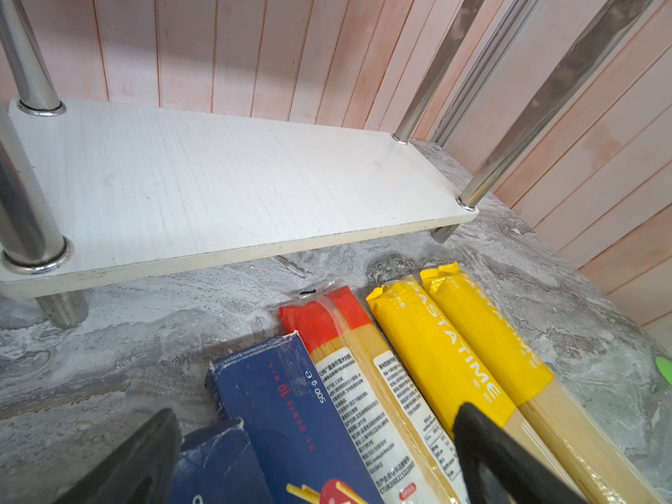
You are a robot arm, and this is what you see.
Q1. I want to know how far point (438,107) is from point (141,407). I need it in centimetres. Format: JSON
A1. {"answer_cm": 84.4}

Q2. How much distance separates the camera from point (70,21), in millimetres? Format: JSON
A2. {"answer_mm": 316}

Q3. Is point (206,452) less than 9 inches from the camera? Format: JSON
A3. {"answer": true}

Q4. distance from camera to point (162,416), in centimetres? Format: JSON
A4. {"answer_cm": 8.1}

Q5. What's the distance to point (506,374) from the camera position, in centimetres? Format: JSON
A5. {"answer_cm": 30.5}

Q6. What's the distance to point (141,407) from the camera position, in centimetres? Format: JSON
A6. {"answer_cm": 17.8}

